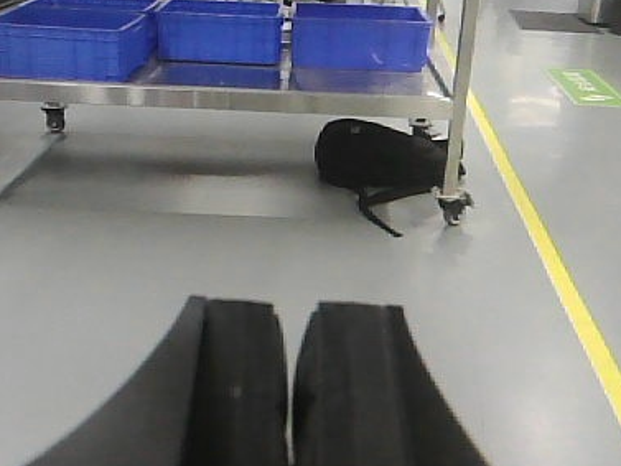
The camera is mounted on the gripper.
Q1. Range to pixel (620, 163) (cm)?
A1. 303.3 centimetres

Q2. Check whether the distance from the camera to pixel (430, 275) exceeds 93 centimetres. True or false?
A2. true

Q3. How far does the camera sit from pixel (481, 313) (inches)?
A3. 78.2 inches

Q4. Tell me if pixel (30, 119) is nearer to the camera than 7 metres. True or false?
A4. true

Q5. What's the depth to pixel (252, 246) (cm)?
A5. 224.3 centimetres

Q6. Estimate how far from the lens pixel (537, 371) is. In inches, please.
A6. 70.0 inches

